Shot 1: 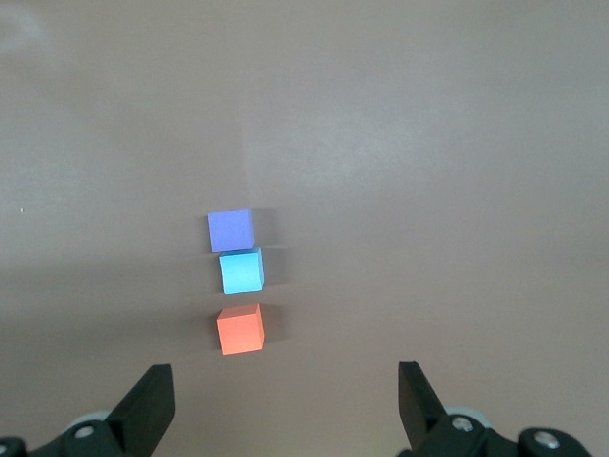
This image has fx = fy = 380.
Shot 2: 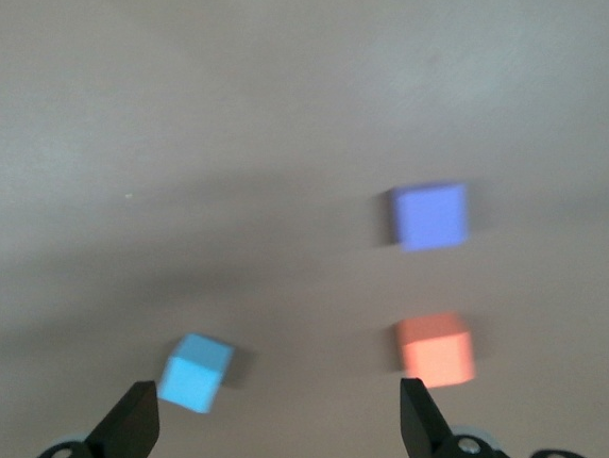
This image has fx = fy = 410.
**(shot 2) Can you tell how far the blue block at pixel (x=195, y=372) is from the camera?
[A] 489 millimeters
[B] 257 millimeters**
A

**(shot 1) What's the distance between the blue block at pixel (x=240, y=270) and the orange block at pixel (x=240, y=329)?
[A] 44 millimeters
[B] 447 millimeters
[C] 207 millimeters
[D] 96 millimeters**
D

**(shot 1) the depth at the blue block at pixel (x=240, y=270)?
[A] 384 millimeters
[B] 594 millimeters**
B

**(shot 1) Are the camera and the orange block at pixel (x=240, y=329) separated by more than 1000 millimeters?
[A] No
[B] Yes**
A

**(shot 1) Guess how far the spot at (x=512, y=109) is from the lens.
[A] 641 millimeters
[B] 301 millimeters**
A

